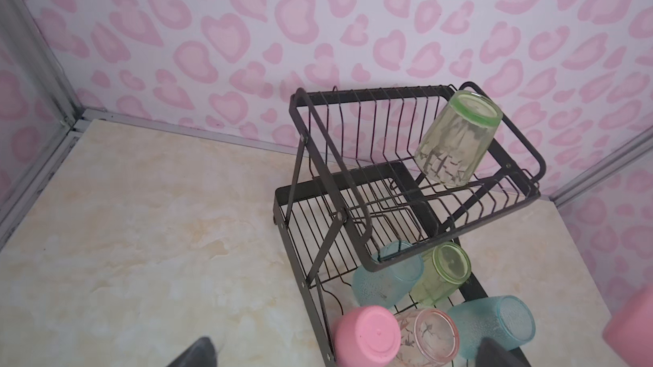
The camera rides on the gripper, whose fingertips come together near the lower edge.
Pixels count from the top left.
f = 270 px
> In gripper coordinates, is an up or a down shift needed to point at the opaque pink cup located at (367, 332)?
It's down in the gripper's frame.
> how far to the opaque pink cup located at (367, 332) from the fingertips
The gap is 9.2 inches.
